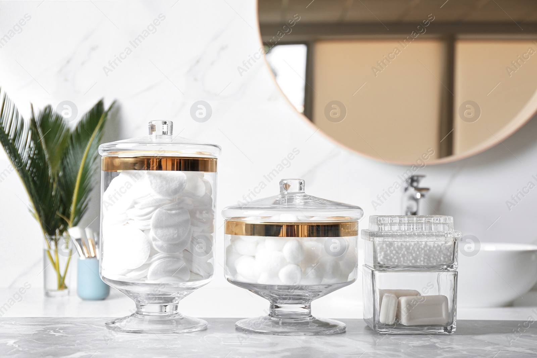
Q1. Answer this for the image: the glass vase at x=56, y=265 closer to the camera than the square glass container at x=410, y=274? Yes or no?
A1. No

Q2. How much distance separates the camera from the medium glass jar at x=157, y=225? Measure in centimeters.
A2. Roughly 110.3cm.

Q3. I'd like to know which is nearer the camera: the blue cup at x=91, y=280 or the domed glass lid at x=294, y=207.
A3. The domed glass lid is closer to the camera.

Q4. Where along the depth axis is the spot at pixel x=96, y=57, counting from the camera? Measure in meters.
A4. I'd say 1.714m.

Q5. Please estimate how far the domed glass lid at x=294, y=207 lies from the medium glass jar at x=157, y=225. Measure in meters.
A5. About 0.214m, straight-line.

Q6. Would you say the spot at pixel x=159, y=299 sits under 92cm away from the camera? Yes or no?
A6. No

